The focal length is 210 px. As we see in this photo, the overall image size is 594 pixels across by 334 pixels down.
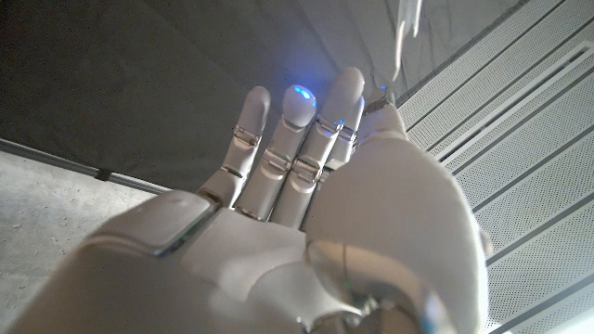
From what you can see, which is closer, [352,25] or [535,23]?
[352,25]

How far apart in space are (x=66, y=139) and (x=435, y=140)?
165.1 cm

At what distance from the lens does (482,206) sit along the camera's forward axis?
1.104 metres

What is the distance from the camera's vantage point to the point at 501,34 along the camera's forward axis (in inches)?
54.35

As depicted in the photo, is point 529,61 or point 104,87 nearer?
point 104,87

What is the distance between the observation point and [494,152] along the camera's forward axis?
115.5 centimetres

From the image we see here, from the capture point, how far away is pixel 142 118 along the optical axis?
18.48 inches

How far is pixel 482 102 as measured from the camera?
50.54 inches

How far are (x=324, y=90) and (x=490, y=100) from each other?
1.305 meters

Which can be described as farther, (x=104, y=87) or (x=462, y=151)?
(x=462, y=151)

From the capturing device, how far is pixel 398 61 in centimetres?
61.3

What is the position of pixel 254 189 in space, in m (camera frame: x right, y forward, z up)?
(-0.024, 0.107, -0.007)

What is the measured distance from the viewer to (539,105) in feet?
3.697

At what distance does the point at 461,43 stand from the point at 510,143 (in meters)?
0.829

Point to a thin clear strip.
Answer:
(406, 26)

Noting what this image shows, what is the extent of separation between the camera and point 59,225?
0.460 metres

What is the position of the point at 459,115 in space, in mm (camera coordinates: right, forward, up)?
(1020, 1320, 349)

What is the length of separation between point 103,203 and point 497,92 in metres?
1.952
